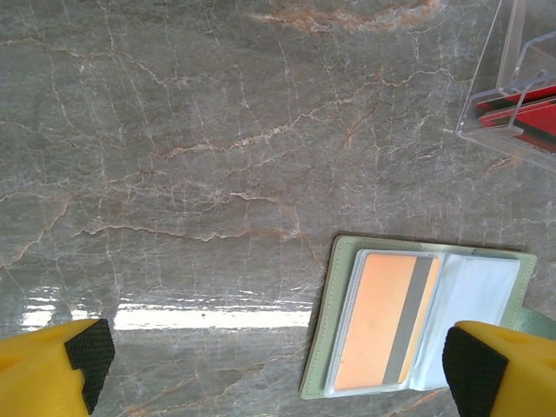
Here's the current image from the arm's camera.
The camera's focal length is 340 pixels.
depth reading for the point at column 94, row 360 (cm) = 8.6
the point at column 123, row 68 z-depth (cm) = 13.7
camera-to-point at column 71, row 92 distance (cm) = 13.3
